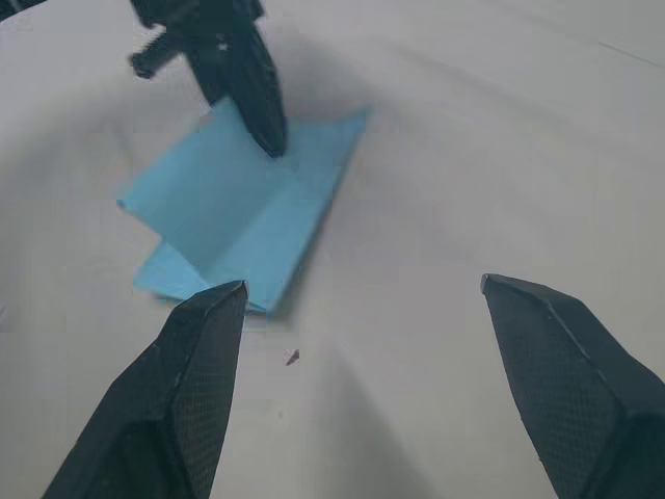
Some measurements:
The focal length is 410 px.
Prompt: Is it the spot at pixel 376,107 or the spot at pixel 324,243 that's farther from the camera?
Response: The spot at pixel 376,107.

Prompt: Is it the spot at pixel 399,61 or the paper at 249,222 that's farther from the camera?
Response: The spot at pixel 399,61.

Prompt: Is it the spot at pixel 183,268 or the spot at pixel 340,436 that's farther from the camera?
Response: The spot at pixel 183,268.

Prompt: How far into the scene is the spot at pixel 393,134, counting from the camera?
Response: 8.4 inches.

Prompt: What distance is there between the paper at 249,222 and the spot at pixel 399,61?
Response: 5.7 inches.

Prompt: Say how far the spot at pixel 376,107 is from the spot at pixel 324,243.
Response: 3.8 inches.

